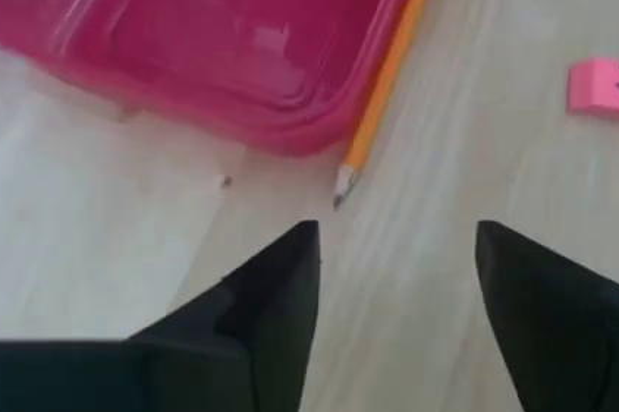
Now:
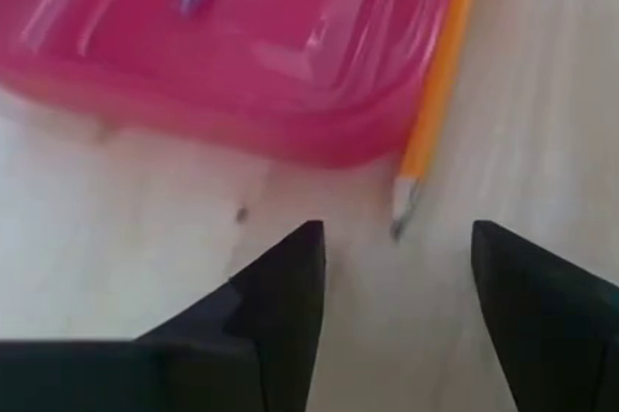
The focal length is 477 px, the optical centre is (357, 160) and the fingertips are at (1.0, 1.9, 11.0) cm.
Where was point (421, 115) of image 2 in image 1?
[364, 117]
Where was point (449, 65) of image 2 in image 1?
[385, 83]
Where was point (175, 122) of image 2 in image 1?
[178, 111]
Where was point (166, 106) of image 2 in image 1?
[173, 100]
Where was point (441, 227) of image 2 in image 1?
[370, 202]
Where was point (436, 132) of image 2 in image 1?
[371, 134]
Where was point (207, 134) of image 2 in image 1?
[202, 121]
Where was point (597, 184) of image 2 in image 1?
[477, 181]
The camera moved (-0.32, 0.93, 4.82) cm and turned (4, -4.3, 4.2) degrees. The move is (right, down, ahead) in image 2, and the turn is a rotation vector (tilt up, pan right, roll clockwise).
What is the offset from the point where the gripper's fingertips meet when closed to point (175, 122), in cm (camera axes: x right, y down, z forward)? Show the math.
Match in image 1: (178, 111)
Lens distortion: small
Corrected for the turn = (178, 111) rotated by (-4, 4.3, -4.2) degrees = (217, 157)
Disparity in x = 217 - 175 = 42 px
Pixels from centre = 217 - 357 = -140 px
Depth = (focal length * move right - pixels from centre * move ahead) / disparity = (477 * (-0.32) - (-140) * 4.82) / 42 = (-152.64 - (-674.8)) / 42 = 522.16 / 42 = 12.4 cm
Right of the camera = (x - centre x) * depth / focal length = (175 - 357) * 12.4 / 477 = -4.7 cm
Down from the camera = (y - centre y) * depth / focal length = (122 - 160) * 12.4 / 477 = -1.0 cm
Offset = (right, down, depth) - fingertips = (-4.7, -1.0, 12.4) - (1.0, 1.9, 11.0) = (-5.7, -2.9, 1.4) cm
Would closing now pinch that exact spot? no
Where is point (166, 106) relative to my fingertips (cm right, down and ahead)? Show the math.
Match in image 1: (173, 100)
Lens distortion: small
Corrected for the turn = (173, 100) rotated by (-4, 4.3, -4.2) degrees = (211, 147)
Disparity in x = 211 - 166 = 45 px
Pixels from centre = 211 - 357 = -146 px
Depth = (focal length * move right - pixels from centre * move ahead) / disparity = (477 * (-0.32) - (-146) * 4.82) / 45 = (-152.64 - (-703.72)) / 45 = 551.08 / 45 = 12.2 cm
Right of the camera = (x - centre x) * depth / focal length = (166 - 357) * 12.2 / 477 = -4.9 cm
Down from the camera = (y - centre y) * depth / focal length = (106 - 160) * 12.2 / 477 = -1.4 cm
Offset = (right, down, depth) - fingertips = (-4.9, -1.4, 12.2) - (1.0, 1.9, 11.0) = (-5.9, -3.3, 1.2) cm
Would closing now pinch that exact spot? no
